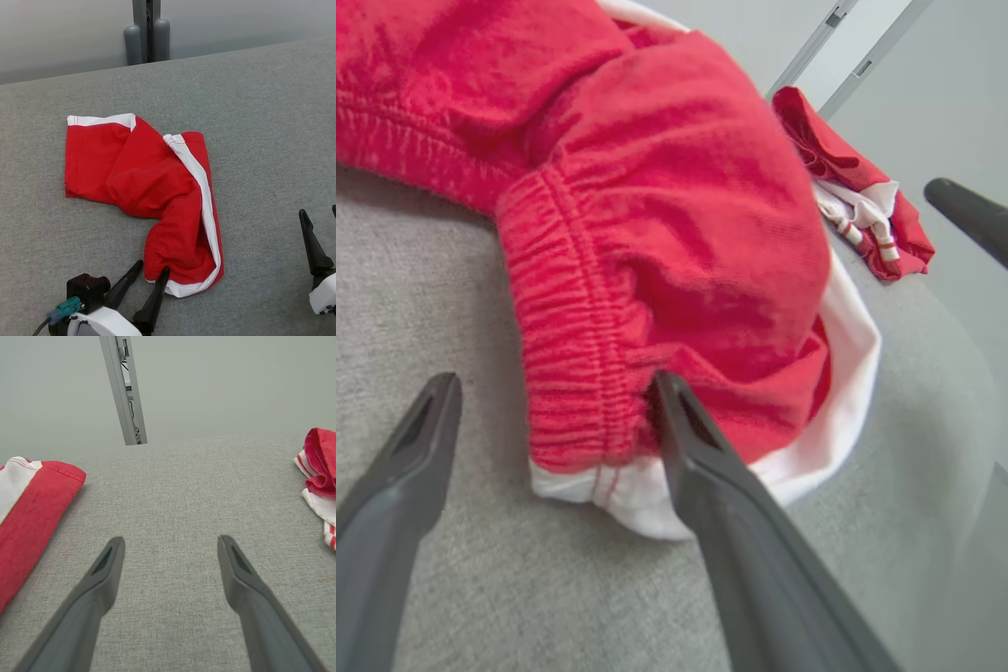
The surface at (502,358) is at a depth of 0.123 m.
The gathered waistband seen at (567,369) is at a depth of 0.091 m.
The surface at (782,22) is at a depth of 0.952 m.
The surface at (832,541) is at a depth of 0.177 m.
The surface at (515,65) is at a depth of 0.116 m.
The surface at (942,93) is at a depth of 0.959 m.
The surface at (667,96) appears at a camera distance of 0.107 m.
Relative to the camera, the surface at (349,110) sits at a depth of 0.098 m.
